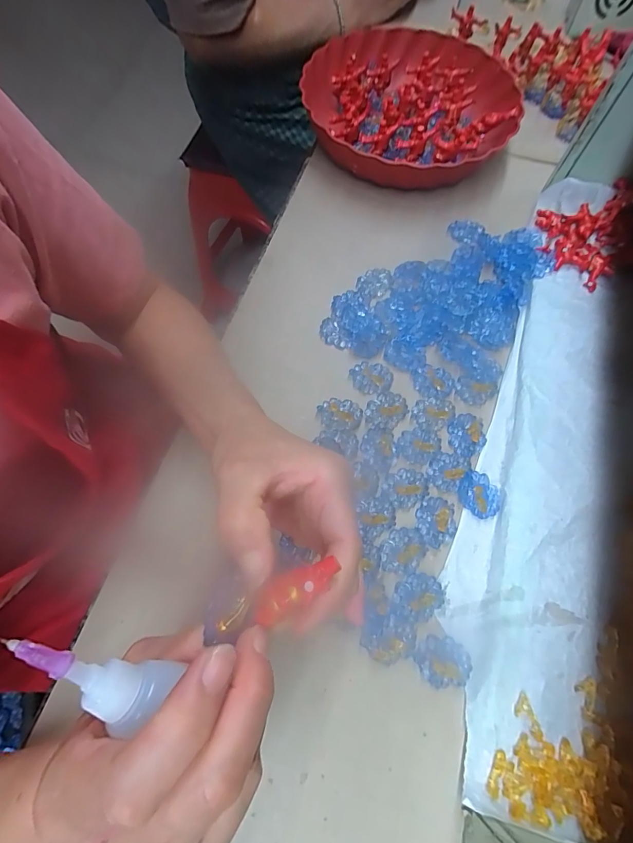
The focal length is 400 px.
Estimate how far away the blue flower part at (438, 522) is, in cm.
31.6
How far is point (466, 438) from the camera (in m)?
0.34
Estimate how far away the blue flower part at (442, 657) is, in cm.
28.0
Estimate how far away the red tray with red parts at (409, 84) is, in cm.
48.0
